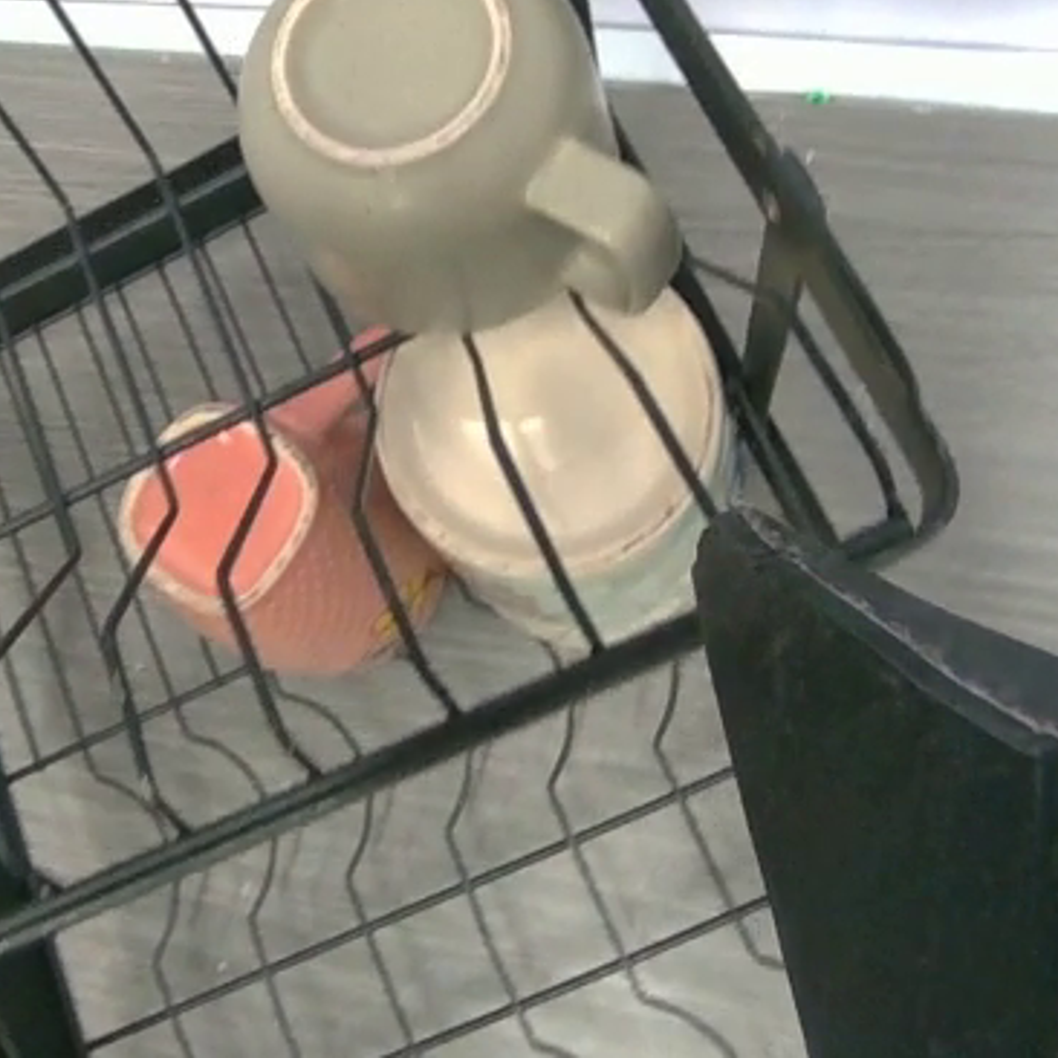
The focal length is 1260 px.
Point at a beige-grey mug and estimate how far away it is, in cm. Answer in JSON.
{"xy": [455, 198], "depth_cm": 20.3}
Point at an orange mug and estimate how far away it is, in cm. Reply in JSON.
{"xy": [302, 594], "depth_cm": 32.5}
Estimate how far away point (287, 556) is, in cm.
31.5
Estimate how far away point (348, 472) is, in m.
0.337
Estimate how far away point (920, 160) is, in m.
0.424
